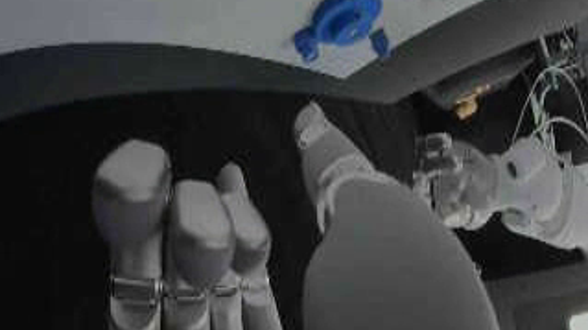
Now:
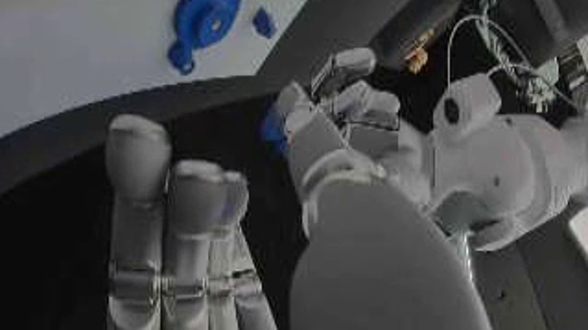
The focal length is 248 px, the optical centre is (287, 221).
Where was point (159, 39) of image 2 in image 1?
[295, 20]
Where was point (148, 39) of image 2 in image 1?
[287, 15]
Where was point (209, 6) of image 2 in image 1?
[355, 13]
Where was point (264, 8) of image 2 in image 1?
[385, 29]
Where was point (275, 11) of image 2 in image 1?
[394, 36]
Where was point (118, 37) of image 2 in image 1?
[265, 0]
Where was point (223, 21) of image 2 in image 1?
[361, 31]
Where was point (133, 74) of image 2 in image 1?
[257, 40]
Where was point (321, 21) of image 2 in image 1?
[415, 54]
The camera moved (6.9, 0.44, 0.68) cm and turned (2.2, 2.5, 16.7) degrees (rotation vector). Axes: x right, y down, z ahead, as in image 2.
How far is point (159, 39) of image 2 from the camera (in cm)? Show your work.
Same point in image 1: (295, 20)
Lens distortion: too large to triangulate
Depth by eye ≈ 16.8 cm
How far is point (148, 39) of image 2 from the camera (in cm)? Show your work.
Same point in image 1: (287, 15)
Lens distortion: too large to triangulate
Depth by eye ≈ 15.9 cm
